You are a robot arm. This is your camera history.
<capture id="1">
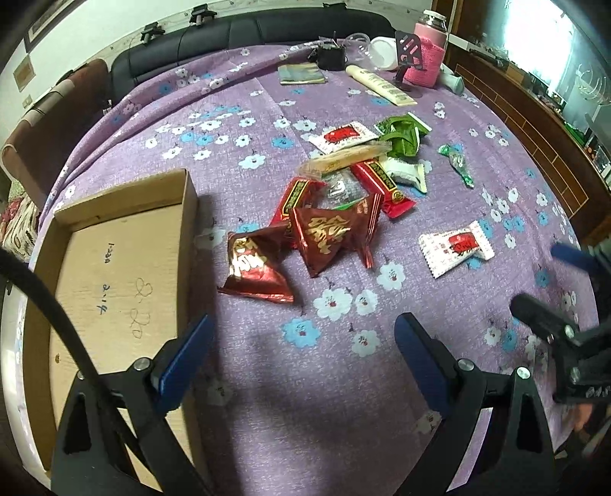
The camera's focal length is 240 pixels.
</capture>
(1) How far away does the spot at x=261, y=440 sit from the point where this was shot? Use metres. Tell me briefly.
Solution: Somewhere near 0.11m.
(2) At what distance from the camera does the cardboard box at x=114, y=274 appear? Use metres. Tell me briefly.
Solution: Looks like 0.16m.
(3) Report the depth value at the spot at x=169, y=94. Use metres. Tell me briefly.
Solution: 0.30m from the camera.
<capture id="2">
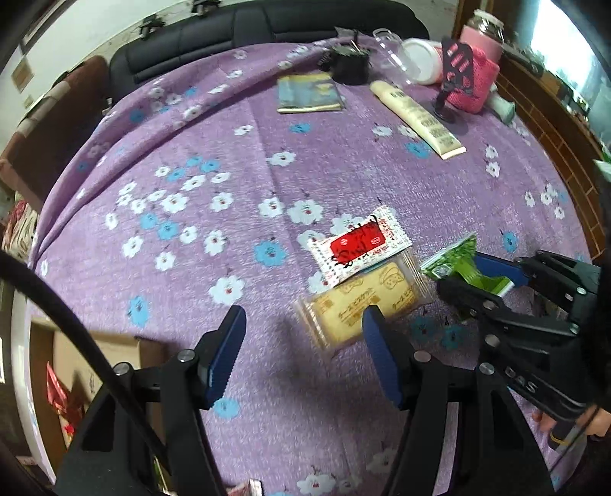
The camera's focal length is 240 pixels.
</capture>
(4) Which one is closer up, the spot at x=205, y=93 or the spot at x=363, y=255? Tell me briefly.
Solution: It looks like the spot at x=363, y=255 is nearer.
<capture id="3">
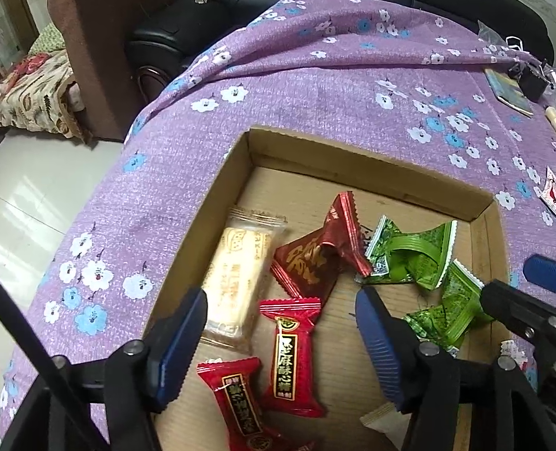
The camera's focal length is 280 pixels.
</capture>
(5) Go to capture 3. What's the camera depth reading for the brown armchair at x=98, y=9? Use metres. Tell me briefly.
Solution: 0.67m or so.
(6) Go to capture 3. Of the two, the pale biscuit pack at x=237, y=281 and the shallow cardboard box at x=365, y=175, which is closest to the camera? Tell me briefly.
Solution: The pale biscuit pack.
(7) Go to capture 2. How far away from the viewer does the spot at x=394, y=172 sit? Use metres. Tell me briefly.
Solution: 0.20m or so.
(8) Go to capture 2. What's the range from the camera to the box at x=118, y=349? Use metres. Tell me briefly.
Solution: Approximately 0.14m.
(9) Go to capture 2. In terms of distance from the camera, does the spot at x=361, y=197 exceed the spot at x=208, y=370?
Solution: yes
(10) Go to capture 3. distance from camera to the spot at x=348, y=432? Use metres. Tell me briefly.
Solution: About 0.13m from the camera.
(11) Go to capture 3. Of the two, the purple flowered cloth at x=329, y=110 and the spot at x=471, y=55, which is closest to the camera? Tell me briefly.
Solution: The closer one is the purple flowered cloth at x=329, y=110.
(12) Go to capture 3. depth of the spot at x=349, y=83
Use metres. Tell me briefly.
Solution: Depth: 0.27m.
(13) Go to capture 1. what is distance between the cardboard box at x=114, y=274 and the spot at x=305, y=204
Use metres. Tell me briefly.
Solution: About 0.18m, straight-line.
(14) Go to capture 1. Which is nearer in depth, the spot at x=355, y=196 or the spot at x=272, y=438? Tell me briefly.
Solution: The spot at x=272, y=438, it seems.
